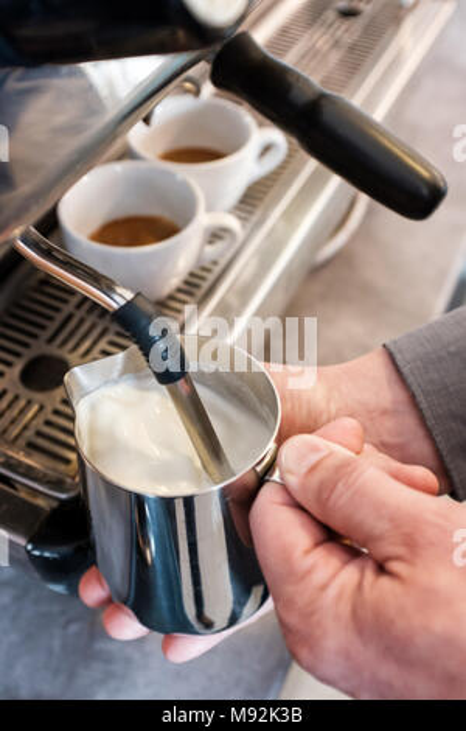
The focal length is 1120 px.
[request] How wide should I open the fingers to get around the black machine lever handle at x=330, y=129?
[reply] 0.030 m
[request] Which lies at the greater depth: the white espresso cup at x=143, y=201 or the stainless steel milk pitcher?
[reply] The white espresso cup
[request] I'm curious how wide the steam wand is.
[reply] 0.014 m
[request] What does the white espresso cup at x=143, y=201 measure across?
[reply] 0.076 m
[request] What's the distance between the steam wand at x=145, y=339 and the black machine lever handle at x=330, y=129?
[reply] 0.140 m
